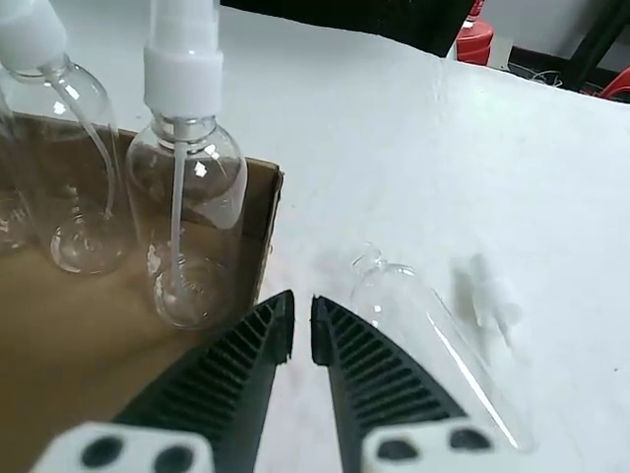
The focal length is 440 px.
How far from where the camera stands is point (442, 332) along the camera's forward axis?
0.806 feet

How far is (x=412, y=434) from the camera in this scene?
0.077 metres

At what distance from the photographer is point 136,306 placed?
22.8 centimetres

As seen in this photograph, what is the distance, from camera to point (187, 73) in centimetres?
13.0

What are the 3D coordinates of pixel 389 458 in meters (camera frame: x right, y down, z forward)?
(0.011, 0.036, 0.073)

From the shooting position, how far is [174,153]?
0.148 m

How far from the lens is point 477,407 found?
222mm

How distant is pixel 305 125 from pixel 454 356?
195 millimetres

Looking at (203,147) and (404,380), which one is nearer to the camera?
(404,380)

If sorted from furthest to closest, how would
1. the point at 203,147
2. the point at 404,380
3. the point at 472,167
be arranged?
the point at 472,167, the point at 203,147, the point at 404,380

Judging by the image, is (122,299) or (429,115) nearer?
(122,299)

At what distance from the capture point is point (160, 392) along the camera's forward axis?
9.1cm

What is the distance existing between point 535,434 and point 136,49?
0.375 meters

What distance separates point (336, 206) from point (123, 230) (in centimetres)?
12.8

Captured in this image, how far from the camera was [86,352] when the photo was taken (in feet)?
0.686

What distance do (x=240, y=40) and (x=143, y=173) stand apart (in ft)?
0.912

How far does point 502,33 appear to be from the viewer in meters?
2.006

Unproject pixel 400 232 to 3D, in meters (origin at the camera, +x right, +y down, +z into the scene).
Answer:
(0.050, -0.003, 0.289)

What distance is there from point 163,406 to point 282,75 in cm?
32.6

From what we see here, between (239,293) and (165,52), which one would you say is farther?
(239,293)

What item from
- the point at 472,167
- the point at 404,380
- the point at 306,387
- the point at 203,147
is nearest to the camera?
the point at 404,380

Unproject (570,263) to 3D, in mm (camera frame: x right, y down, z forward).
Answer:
(171, 18, 308)

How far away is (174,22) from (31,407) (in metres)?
0.169
